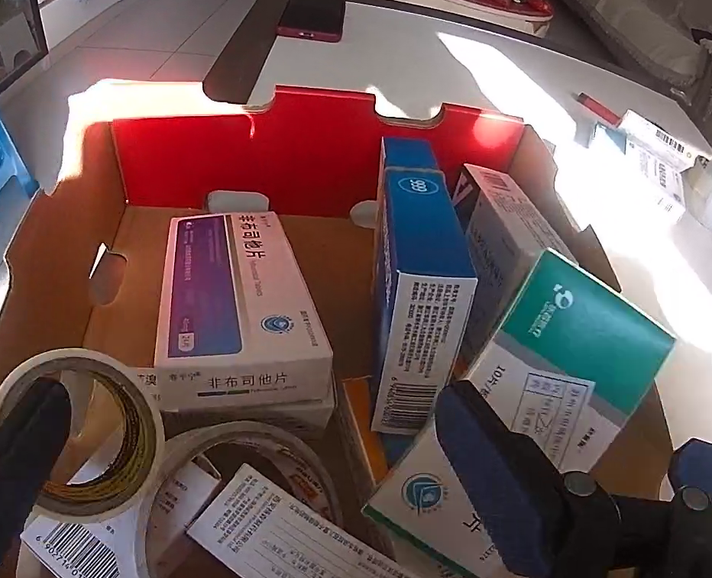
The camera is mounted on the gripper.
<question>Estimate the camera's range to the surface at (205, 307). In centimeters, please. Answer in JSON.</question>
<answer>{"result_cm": 17.6}</answer>
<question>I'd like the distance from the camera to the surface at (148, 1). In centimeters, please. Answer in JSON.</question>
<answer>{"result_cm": 178.3}</answer>
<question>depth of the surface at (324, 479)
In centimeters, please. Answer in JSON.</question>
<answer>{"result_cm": 17.5}</answer>
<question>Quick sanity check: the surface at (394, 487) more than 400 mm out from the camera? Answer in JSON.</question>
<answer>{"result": false}</answer>
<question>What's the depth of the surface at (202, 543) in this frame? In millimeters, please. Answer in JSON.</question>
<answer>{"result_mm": 134}</answer>
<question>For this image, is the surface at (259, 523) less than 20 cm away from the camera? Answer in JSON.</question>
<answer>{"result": true}</answer>
